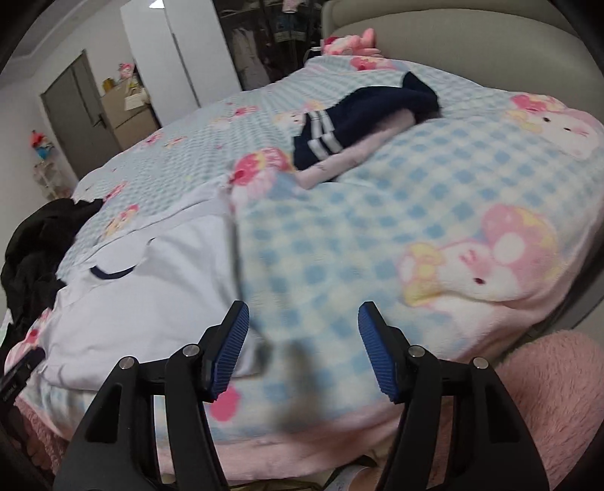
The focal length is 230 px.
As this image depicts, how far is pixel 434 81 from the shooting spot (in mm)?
380

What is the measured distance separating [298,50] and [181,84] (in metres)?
1.059

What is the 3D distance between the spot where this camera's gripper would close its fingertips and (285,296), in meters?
0.043

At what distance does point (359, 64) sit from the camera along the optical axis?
552 millimetres

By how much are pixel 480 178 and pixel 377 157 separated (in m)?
0.121

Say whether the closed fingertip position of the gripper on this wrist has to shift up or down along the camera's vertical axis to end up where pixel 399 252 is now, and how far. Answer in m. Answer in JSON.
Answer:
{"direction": "up", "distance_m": 0.032}

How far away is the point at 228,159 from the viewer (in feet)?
1.438

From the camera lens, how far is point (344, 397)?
4.41 inches

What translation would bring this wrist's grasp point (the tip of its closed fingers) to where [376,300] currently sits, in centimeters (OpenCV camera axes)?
(4.8, -0.2, 1.1)

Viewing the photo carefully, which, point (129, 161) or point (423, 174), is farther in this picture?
point (129, 161)

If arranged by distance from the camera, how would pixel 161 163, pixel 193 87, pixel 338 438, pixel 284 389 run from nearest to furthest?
1. pixel 338 438
2. pixel 284 389
3. pixel 161 163
4. pixel 193 87

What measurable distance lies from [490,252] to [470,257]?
1.8 cm

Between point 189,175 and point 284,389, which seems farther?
point 189,175

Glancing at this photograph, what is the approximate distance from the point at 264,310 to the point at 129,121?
2.367m

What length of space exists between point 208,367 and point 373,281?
118 millimetres

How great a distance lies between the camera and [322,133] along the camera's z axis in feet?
0.992

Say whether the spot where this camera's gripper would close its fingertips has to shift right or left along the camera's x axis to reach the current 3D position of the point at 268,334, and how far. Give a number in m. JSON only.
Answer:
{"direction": "left", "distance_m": 0.023}

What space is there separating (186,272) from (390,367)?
182 mm

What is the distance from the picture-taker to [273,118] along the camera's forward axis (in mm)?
571

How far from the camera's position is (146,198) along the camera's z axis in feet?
1.414

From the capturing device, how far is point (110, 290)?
0.190m

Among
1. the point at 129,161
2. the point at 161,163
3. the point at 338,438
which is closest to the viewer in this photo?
the point at 338,438

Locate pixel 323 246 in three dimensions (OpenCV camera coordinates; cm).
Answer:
(1.9, 0.0, 19.5)

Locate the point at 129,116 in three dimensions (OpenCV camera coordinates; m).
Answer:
(-1.571, -1.193, 1.444)

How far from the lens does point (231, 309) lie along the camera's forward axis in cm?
10.5

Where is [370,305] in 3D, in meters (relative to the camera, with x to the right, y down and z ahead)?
(0.035, 0.029, 0.108)

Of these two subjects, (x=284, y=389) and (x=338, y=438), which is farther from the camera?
(x=284, y=389)
